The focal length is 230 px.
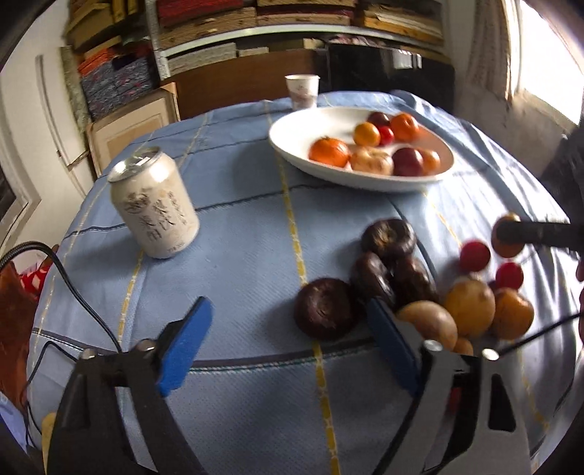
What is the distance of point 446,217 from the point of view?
0.198 m

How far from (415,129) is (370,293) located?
0.979ft

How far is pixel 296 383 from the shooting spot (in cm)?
11.6

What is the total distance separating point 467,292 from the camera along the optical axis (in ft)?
0.358

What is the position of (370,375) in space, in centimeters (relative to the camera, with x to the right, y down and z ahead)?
(5.0, 8.3, 11.3)

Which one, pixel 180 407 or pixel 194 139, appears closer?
pixel 180 407

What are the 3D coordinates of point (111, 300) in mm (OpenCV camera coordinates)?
(-168, 57, 158)

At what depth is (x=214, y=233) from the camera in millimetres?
206

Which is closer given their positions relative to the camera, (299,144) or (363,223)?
(363,223)

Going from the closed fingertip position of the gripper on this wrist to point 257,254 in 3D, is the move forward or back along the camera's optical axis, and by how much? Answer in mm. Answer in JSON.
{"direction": "forward", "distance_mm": 55}

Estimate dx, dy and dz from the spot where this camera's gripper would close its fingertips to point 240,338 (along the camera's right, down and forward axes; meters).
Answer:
(-0.032, 0.031, 0.008)

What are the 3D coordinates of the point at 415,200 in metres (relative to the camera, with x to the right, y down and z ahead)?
(0.139, -0.045, 0.215)

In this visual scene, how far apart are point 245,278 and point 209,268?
0.114 ft

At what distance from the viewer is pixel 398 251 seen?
0.504 ft

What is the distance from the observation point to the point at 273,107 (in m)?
0.484

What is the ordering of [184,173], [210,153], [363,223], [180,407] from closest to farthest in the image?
1. [180,407]
2. [363,223]
3. [184,173]
4. [210,153]

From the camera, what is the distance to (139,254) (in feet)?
0.645

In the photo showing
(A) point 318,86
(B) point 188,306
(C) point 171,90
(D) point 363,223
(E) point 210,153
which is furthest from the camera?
(A) point 318,86

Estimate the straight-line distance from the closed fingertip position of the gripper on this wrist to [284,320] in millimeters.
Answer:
24

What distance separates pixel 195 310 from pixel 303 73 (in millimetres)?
1341

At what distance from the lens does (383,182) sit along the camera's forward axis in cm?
18.7

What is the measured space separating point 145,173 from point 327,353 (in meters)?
0.177

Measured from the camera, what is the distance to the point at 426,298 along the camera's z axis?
0.115 metres

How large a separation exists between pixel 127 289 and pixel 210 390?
4.91 inches

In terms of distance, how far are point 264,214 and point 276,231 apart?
0.027m

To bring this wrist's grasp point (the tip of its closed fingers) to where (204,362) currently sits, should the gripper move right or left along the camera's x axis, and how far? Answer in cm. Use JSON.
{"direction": "left", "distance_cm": 5.6}

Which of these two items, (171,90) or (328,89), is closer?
(171,90)
